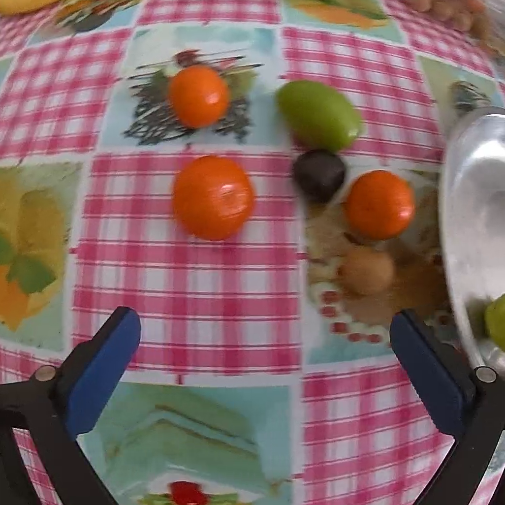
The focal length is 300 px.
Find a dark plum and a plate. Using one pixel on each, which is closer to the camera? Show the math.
Dark plum: at (318, 174), depth ≈ 15.5 cm
Plate: at (498, 179), depth ≈ 19.6 cm
Comparison: 15.5 < 19.6
Answer: dark plum
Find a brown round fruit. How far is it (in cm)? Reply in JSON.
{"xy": [368, 270], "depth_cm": 14.0}
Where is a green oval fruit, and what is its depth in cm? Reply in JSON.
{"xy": [318, 114], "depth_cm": 15.7}
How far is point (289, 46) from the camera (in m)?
0.209
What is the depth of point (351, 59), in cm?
21.3
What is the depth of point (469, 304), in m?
0.161
